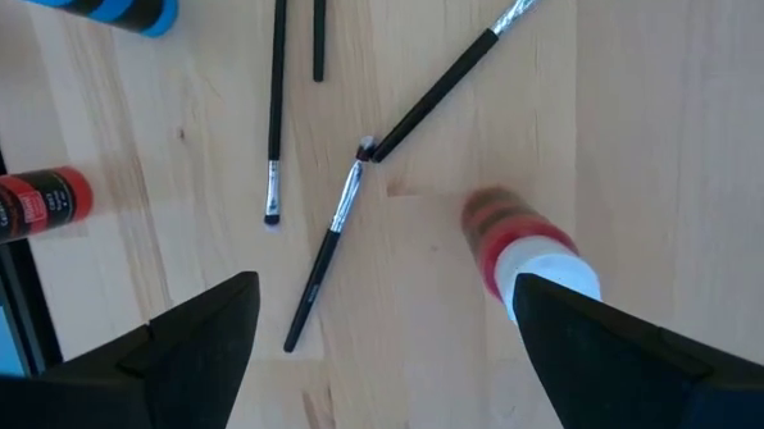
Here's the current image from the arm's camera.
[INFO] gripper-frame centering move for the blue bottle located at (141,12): 109 mm to the left, 79 mm up
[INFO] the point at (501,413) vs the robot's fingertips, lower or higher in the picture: lower
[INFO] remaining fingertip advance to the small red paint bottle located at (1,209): 89 mm
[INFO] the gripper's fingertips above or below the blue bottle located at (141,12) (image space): below
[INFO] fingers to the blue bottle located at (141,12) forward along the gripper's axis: 119 mm
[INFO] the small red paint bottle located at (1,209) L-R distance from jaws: 176 mm to the left
